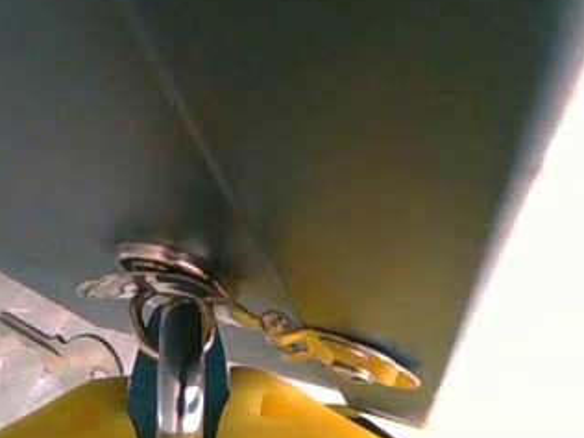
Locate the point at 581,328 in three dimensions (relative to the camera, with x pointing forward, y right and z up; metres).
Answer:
(0.642, 0.229, -0.086)

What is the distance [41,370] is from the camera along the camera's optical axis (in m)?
0.197

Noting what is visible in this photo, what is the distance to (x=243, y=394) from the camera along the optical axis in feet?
0.287

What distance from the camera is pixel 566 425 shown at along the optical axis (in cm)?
64.1

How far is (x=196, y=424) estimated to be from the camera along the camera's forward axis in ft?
0.253

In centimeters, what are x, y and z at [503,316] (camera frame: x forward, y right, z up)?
(65.3, 17.2, -8.0)

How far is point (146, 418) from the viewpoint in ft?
0.260

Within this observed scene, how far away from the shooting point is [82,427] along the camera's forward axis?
0.251ft

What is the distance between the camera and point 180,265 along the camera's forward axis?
84 millimetres

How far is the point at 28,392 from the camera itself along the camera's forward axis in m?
0.195

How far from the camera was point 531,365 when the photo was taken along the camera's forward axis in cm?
64.7

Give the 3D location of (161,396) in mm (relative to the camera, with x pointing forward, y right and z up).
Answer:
(76, -14, -18)
